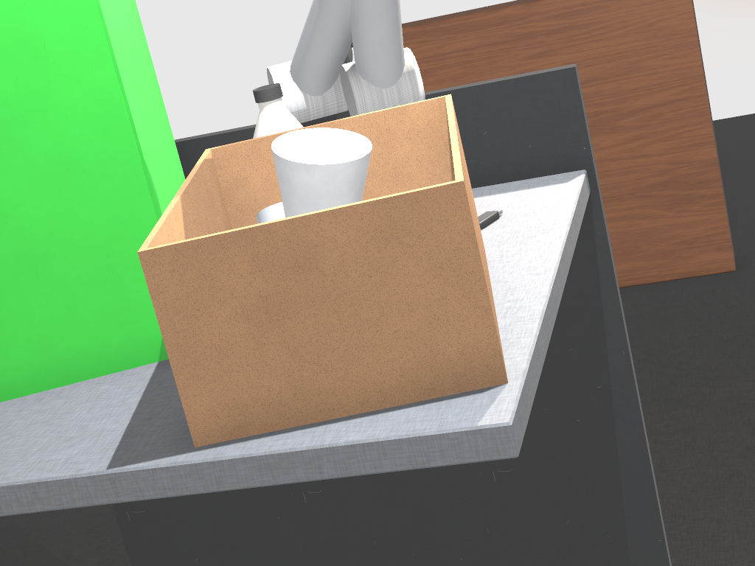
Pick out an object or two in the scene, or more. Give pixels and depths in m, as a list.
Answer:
- cup [317, 178]: 1.239 m

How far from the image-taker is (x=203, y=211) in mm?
1353

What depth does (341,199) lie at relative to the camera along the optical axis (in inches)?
49.46

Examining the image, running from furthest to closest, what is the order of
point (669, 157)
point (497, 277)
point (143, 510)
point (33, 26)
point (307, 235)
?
1. point (669, 157)
2. point (143, 510)
3. point (497, 277)
4. point (33, 26)
5. point (307, 235)

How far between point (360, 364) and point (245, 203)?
398 mm

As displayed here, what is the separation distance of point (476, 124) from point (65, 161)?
582 millimetres

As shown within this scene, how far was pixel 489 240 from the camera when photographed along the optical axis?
151.6cm

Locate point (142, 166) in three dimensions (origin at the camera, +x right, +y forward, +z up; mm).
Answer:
(-222, 1332, 110)

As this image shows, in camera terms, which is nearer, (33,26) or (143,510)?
(33,26)

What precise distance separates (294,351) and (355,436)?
86 mm

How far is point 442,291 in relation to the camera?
3.618ft

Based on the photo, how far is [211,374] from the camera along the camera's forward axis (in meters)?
1.128

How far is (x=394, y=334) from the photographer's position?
1.115m

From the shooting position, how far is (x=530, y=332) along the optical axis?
4.012 ft

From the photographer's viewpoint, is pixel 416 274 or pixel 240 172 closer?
pixel 416 274

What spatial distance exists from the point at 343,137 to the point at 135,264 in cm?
23.7

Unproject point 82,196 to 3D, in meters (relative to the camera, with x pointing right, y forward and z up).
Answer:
(-0.279, 1.330, 0.082)

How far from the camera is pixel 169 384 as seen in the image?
51.61 inches
